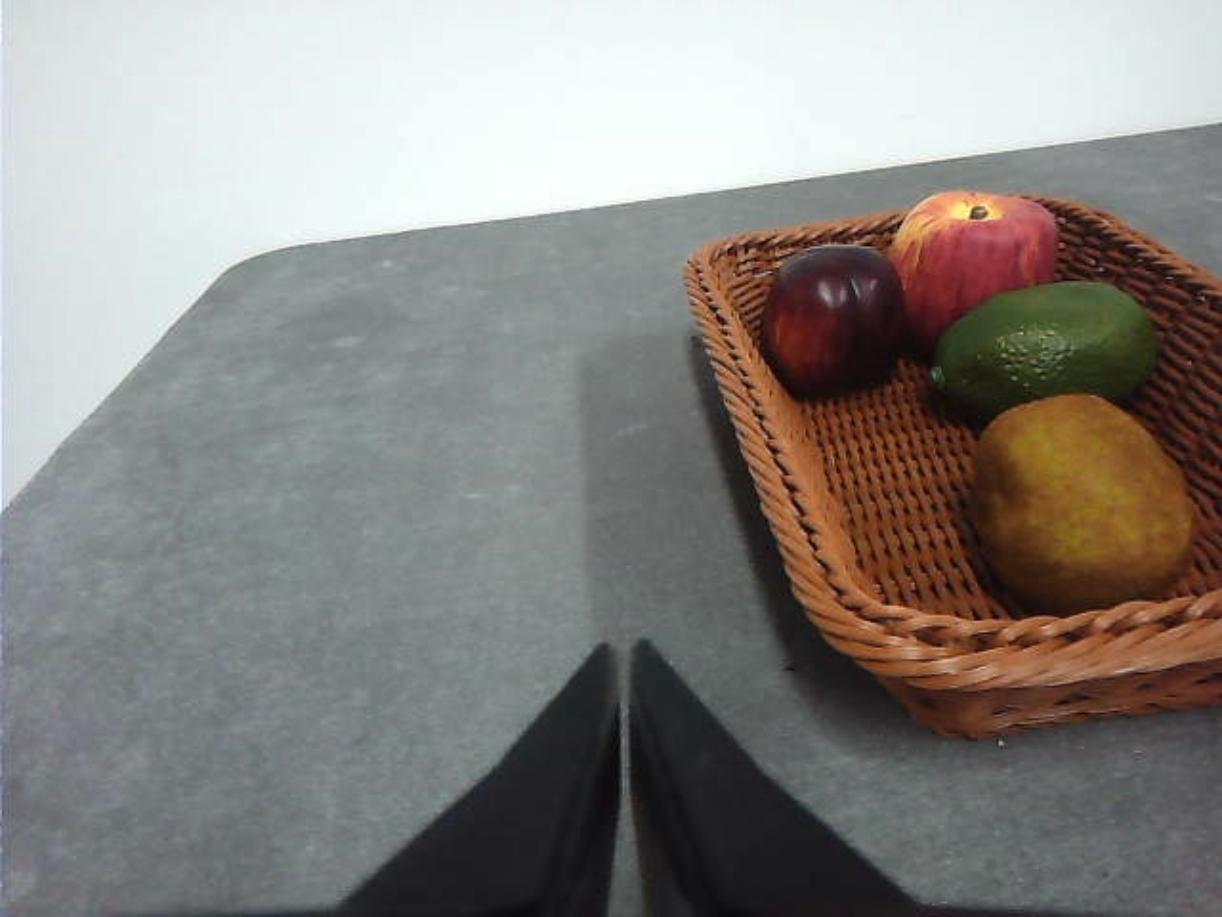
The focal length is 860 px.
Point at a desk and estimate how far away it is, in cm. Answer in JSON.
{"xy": [384, 554], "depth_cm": 34.3}
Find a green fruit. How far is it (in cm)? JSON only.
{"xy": [1045, 342], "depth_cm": 31.9}
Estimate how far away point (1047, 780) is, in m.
0.229
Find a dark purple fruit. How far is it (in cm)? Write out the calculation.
Position in the image: (835, 316)
Edges: (814, 247), (850, 390)
Size in pixels = sqrt((850 - 814)^2 + (390 - 247)^2) = 147 px
True size ≈ 6.3 cm
Depth = focal length * true size / size in pixels = 860 * 6.3 / 147 = 36.9 cm
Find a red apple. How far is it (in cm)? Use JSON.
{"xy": [974, 251], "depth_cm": 35.6}
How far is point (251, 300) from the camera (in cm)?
61.1
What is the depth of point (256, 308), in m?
0.595
